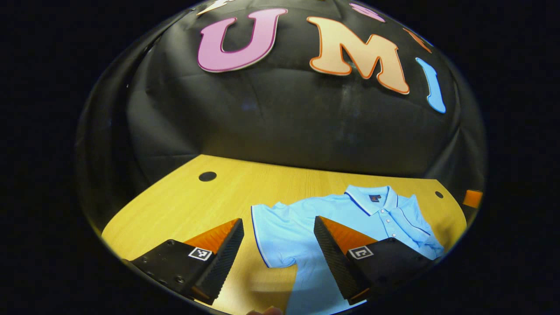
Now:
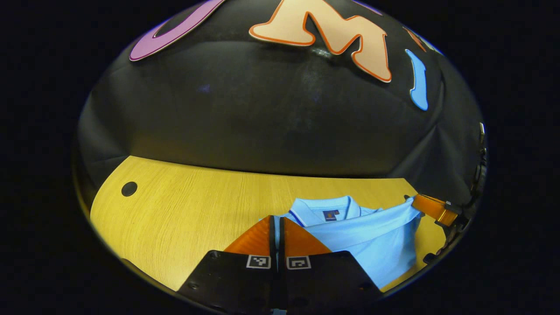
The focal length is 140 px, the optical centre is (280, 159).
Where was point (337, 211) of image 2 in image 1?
[380, 196]
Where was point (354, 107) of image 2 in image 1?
[384, 117]
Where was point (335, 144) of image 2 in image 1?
[375, 147]
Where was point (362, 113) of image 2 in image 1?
[391, 121]
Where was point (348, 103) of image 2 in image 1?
[379, 114]
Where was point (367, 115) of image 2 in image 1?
[395, 122]
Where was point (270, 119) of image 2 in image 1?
[328, 128]
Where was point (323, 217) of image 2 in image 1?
[369, 199]
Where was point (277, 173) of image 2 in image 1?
[332, 171]
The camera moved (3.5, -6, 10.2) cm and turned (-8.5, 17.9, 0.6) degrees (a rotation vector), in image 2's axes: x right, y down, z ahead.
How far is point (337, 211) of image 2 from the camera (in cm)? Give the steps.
Same point in image 1: (380, 196)
Lens distortion: too large to triangulate
Depth by eye ≈ 24.9 cm
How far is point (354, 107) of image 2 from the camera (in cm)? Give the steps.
Same point in image 1: (384, 117)
Lens distortion: too large to triangulate
Depth by eye ≈ 24.9 cm
